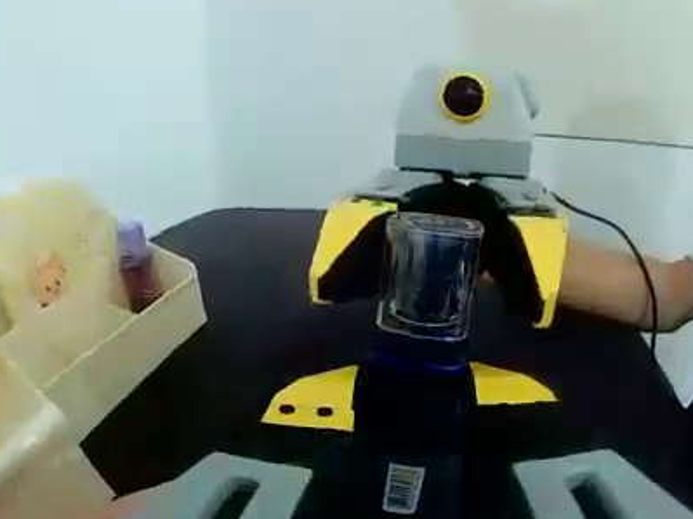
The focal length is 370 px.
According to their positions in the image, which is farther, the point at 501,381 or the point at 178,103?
the point at 178,103

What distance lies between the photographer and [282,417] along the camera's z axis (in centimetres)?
8.9

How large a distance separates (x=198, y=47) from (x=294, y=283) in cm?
55.7

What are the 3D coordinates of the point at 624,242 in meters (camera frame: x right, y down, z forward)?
(0.509, -0.014, 0.540)

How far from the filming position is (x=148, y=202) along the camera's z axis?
59.6cm

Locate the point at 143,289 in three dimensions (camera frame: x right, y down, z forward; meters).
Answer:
(-0.188, 0.033, 0.302)

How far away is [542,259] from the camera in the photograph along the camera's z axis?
86 mm

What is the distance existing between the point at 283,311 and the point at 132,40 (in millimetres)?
516

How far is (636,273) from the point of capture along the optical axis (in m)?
0.269

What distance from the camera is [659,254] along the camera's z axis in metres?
0.525

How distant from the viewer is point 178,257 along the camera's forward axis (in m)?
0.332

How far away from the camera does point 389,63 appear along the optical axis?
0.564 meters

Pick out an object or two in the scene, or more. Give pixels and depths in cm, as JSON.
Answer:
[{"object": "black table", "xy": [238, 292], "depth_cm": 41.1}, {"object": "dark blue cosmetic bottle", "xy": [422, 309], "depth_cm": 9.9}, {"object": "purple bottle", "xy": [132, 264], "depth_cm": 29.1}]

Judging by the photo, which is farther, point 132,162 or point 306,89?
point 306,89

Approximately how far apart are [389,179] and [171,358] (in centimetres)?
25.3

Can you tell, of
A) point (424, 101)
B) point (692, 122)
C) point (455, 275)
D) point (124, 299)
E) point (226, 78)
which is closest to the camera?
point (455, 275)

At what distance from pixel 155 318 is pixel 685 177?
0.828 metres

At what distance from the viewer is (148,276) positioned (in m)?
0.303
